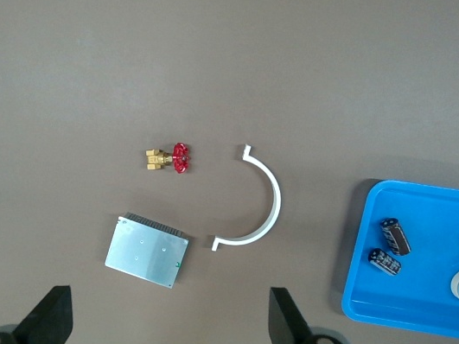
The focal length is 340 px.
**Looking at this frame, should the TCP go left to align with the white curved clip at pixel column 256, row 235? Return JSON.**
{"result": false}

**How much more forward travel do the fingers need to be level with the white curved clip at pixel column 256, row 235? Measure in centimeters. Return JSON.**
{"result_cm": 42.4}

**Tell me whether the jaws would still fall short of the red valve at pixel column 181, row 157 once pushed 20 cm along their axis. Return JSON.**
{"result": true}

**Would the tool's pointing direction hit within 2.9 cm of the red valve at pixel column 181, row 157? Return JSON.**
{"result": false}

